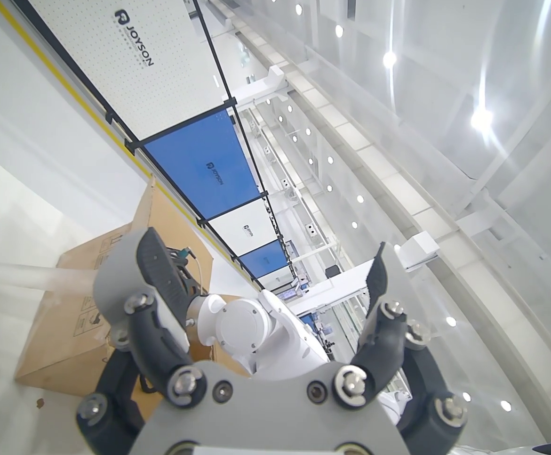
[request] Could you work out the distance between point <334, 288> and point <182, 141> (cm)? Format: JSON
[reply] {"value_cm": 707.1}
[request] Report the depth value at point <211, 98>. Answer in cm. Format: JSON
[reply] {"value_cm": 217.0}
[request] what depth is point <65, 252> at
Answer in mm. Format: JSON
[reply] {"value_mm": 420}
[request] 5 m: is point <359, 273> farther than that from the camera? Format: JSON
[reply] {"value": true}
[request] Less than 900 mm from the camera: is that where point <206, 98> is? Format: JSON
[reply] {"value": false}
